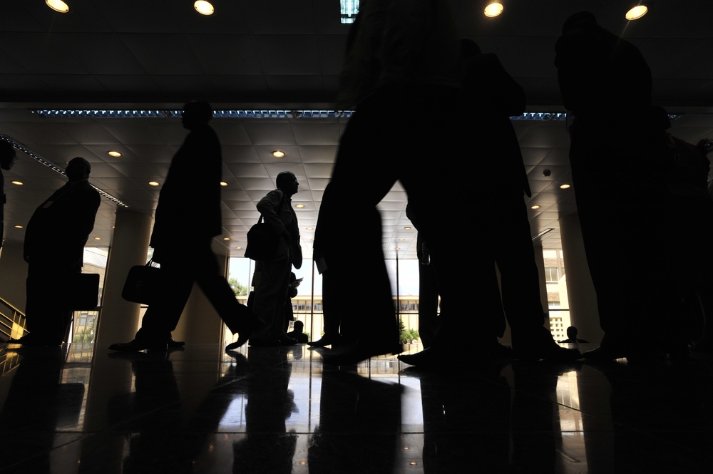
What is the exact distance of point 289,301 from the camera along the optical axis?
15.6 feet

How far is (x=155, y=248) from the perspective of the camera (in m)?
2.25

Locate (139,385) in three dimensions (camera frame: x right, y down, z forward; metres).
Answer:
(-0.47, 0.32, 0.90)

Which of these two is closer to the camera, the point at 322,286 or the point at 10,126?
the point at 322,286

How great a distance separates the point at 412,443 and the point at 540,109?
5999 mm

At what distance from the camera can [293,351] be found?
2.41m

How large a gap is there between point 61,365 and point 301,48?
4.06 m

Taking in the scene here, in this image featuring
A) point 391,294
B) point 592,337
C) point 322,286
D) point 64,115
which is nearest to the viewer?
point 391,294

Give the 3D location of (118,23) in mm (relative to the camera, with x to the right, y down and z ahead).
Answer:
(-2382, -2130, 4148)

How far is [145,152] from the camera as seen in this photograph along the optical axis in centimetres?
700

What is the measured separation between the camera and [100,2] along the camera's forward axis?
3.88 metres

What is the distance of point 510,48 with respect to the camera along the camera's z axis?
180 inches

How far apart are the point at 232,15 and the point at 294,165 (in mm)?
3561

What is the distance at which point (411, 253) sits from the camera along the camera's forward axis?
15039mm

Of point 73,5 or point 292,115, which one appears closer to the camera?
point 73,5

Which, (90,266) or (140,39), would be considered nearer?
(140,39)

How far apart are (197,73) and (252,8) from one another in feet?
4.36

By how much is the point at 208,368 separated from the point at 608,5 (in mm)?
4747

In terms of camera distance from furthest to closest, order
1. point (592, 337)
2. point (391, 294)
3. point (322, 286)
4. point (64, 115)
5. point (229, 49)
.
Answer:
1. point (592, 337)
2. point (64, 115)
3. point (229, 49)
4. point (322, 286)
5. point (391, 294)

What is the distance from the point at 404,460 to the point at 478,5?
14.7 ft

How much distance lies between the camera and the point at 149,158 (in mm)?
7219

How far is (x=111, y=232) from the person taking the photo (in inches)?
486

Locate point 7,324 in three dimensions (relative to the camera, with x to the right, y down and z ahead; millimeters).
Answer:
(-5535, 1391, 6586)
